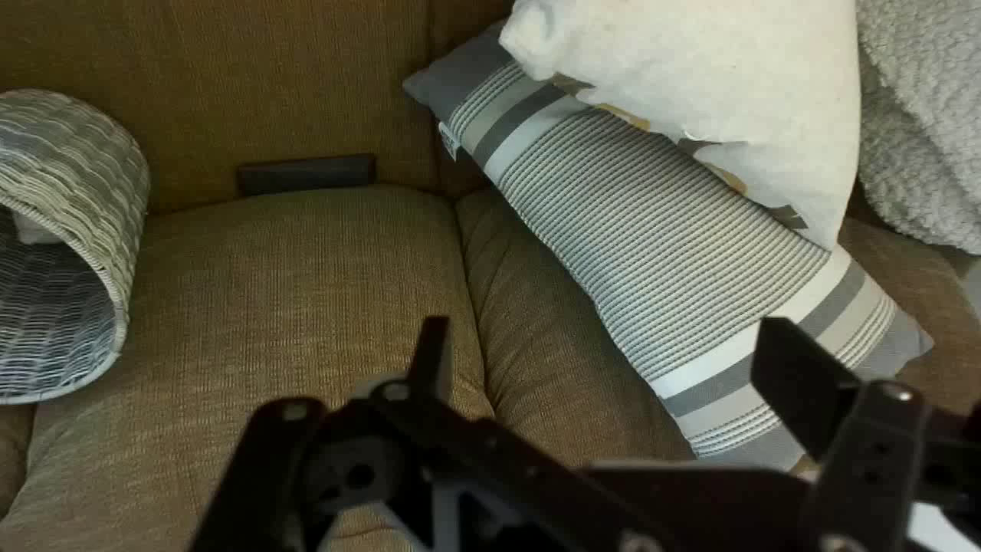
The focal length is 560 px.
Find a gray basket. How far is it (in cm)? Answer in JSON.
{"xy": [73, 163], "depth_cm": 53.6}
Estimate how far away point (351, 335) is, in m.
0.640
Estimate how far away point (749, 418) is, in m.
0.553
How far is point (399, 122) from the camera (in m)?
0.767
